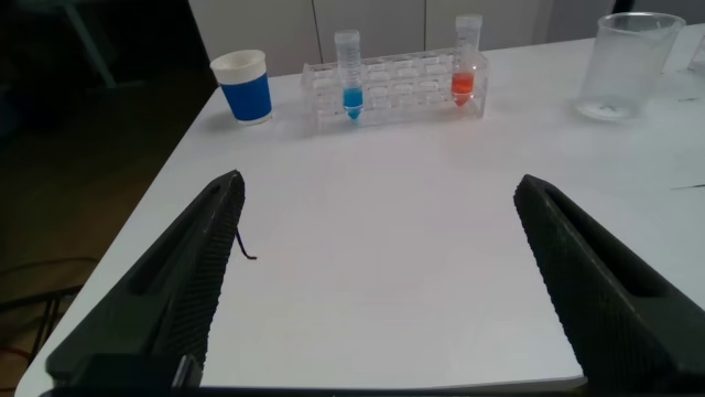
(1) I'm wondering whether the blue-banded paper cup at (248, 100) is less wide than 10 centimetres.
Solution: yes
(2) Please, the length of the blue-banded paper cup at (248, 100)?
Solution: 10.7 centimetres
(3) What's the distance to the blue-banded paper cup at (248, 100) from the camera position?
Solution: 51.1 centimetres
